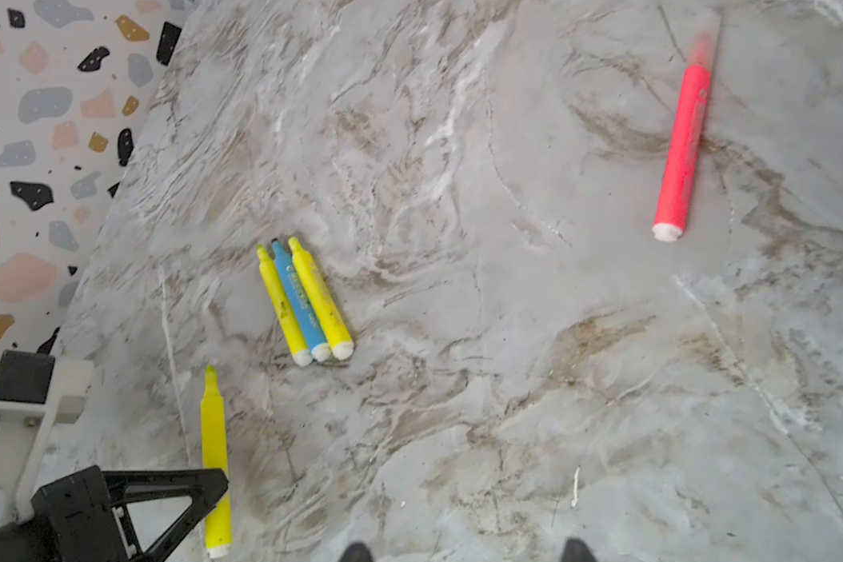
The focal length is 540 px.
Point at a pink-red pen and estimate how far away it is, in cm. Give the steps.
Pixel: (709, 25)
Edges: (666, 241), (712, 9)
Apparent size = √((712 - 666)² + (241 - 9)²) = 237 px
Physical size ≈ 14.2 cm
Distance = focal length × physical size / apparent size = 540 × 14.2 / 237 = 32.4 cm
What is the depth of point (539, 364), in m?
0.316
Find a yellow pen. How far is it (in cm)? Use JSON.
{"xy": [335, 328], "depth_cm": 38.6}
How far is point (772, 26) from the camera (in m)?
0.309
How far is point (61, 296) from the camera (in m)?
0.670
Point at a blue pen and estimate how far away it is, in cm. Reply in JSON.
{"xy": [281, 255], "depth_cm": 44.1}
